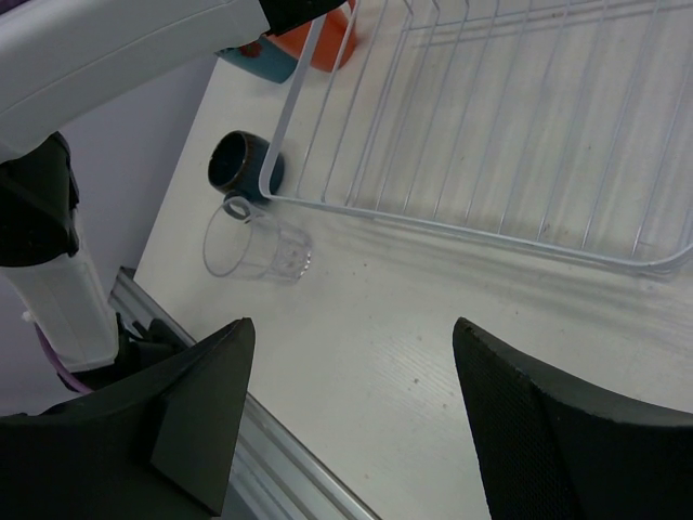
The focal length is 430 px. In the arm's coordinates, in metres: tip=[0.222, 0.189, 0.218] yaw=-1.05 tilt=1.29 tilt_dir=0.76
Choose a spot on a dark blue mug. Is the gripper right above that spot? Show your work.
Dark blue mug: pixel (239, 154)
Spot straight below the gripper: (537, 364)
Offset right in the image ~ -0.308 m
Offset up in the image ~ 0.273 m
Image right, in the arm's axes = (cos(yaw), sin(yaw)) = (cos(-1.05), sin(-1.05)) = (0.498, -0.867)
Image up, in the arm's axes = (-sin(yaw), cos(yaw)) = (0.867, 0.498)
Move = offset right * image right + offset up * image up = -0.308 * (0.498, -0.867) + 0.273 * (0.867, 0.498) = (0.083, 0.403) m
New position = tip + move = (0.222, 0.189) + (0.083, 0.403) = (0.305, 0.592) m
Length of the move = sqrt(0.083**2 + 0.403**2) = 0.411 m
Lined up (within 0.02 m)? 0.411 >= 0.02, so no
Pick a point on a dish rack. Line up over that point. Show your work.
Dish rack: pixel (525, 125)
Spot straight below the gripper: (537, 364)
Offset right in the image ~ 0.018 m, after correcting for the viewing angle (in raw pixels, the point is left of the landing spot)
Offset up in the image ~ 0.189 m
Image right, in the arm's axes = (cos(yaw), sin(yaw)) = (cos(-1.05), sin(-1.05)) = (0.498, -0.867)
Image up, in the arm's axes = (-sin(yaw), cos(yaw)) = (0.867, 0.498)
Move = offset right * image right + offset up * image up = 0.018 * (0.498, -0.867) + 0.189 * (0.867, 0.498) = (0.173, 0.079) m
New position = tip + move = (0.222, 0.189) + (0.173, 0.079) = (0.395, 0.268) m
Length of the move = sqrt(0.173**2 + 0.079**2) = 0.190 m
Lined up before moving (within 0.02 m)? 0.190 >= 0.02, so no
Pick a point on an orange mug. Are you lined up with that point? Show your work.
Orange mug: pixel (292, 42)
Spot straight below the gripper: (537, 364)
Offset right in the image ~ -0.187 m
Offset up in the image ~ 0.349 m
Image right, in the arm's axes = (cos(yaw), sin(yaw)) = (cos(-1.05), sin(-1.05)) = (0.498, -0.867)
Image up, in the arm's axes = (-sin(yaw), cos(yaw)) = (0.867, 0.498)
Move = offset right * image right + offset up * image up = -0.187 * (0.498, -0.867) + 0.349 * (0.867, 0.498) = (0.209, 0.336) m
New position = tip + move = (0.222, 0.189) + (0.209, 0.336) = (0.431, 0.525) m
Length of the move = sqrt(0.209**2 + 0.336**2) = 0.396 m
Lined up (within 0.02 m)? 0.396 >= 0.02, so no
